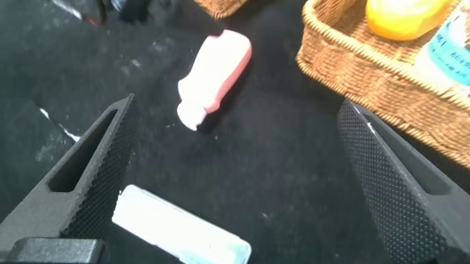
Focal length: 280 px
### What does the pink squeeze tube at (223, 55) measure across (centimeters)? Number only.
4.5

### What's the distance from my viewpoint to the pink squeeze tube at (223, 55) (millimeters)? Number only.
292

